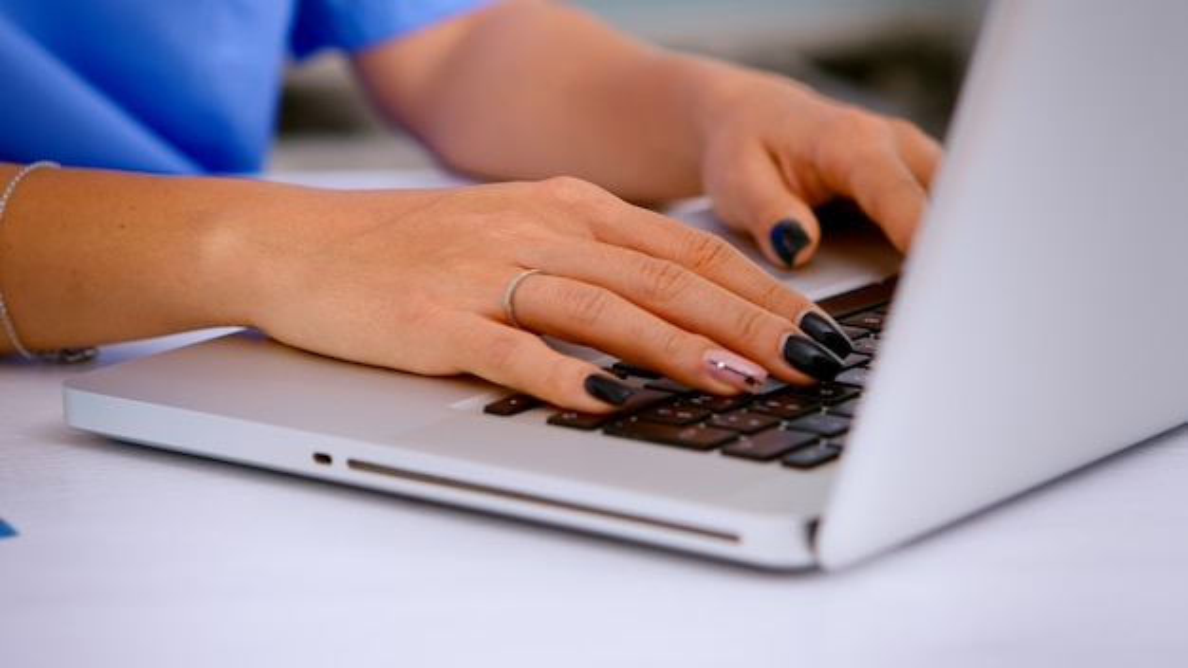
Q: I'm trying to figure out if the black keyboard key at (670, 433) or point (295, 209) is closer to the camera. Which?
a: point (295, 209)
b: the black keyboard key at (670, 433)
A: b
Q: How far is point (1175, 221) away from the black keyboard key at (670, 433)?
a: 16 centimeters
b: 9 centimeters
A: a
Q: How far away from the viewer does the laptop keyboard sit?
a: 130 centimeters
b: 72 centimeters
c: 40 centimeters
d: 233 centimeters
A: b
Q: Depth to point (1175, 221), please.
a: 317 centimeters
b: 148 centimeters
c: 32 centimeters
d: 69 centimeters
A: d
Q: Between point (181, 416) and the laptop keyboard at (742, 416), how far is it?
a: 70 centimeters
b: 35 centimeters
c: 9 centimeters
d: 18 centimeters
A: d
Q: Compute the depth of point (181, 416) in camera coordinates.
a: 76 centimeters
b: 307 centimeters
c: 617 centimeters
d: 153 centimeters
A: a
